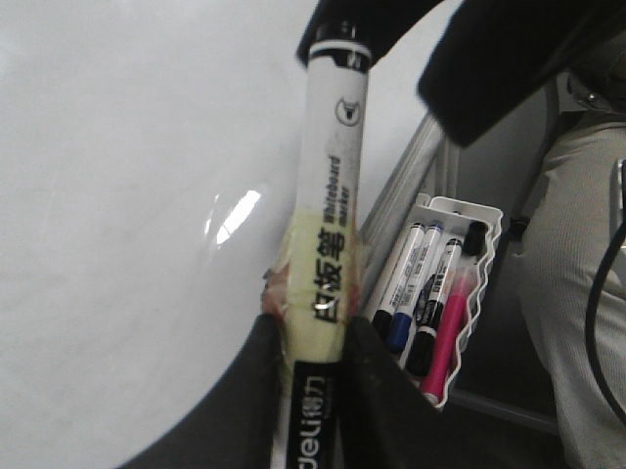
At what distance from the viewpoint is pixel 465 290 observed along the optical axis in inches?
15.45

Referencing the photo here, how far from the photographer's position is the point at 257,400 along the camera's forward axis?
3.03 inches

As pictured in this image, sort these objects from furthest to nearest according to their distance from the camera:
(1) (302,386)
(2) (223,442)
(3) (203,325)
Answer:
(3) (203,325), (1) (302,386), (2) (223,442)

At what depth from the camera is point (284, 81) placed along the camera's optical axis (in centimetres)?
25.0

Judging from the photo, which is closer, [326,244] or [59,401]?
[326,244]

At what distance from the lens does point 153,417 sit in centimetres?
16.0

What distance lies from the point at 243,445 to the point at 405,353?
317 mm

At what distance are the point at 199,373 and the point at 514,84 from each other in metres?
0.14

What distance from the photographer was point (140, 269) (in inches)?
6.81

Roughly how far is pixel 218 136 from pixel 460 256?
0.925 ft

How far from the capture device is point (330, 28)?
96 mm

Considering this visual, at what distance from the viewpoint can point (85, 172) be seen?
6.82 inches

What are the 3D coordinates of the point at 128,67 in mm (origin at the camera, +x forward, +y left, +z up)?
(198, 75, 60)

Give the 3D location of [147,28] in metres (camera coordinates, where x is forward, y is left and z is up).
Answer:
(0.210, 0.072, 0.080)

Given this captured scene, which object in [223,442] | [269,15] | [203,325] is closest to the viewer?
[223,442]

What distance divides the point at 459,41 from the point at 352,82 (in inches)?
0.86

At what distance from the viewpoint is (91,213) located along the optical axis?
170 millimetres

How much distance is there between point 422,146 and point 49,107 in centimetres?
20.5

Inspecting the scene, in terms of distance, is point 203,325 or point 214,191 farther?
point 214,191

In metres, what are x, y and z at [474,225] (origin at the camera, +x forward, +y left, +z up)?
(0.435, -0.145, -0.009)

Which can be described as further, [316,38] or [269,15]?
[269,15]

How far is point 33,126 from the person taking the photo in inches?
6.62
